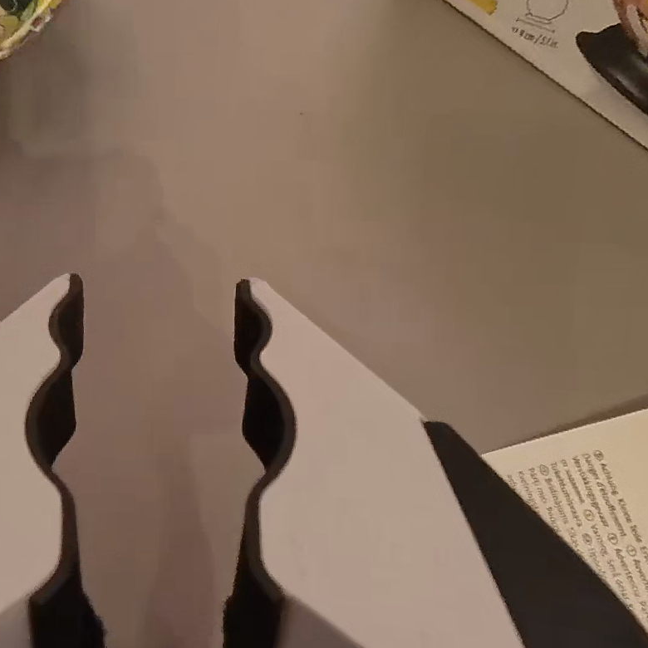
Input: Please verify whether the lens is less than 5 inches from the spot at <331, 537>. (yes/no)
Output: yes
Input: Roughly how much farther back than the spot at <61, 437> is the spot at <116, 224>?
Output: around 4.7 inches
Input: For this image, determine the depth of the spot at <462, 135>.
Output: around 9.7 inches
